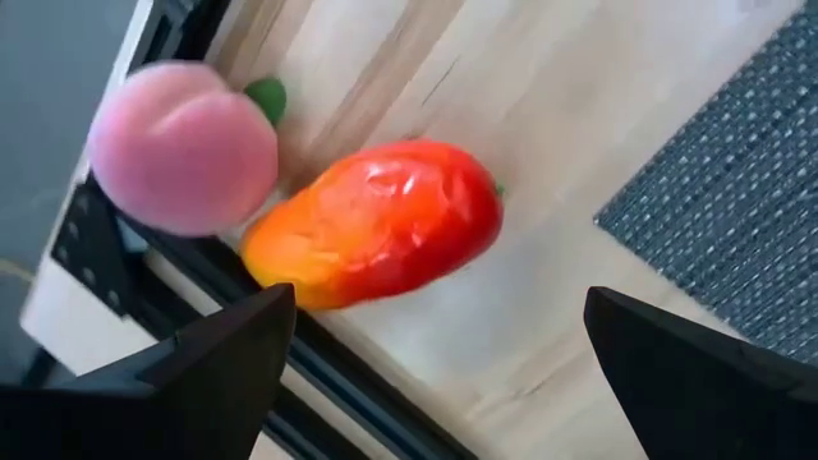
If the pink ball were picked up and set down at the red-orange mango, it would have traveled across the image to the right.
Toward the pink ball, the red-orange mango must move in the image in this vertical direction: up.
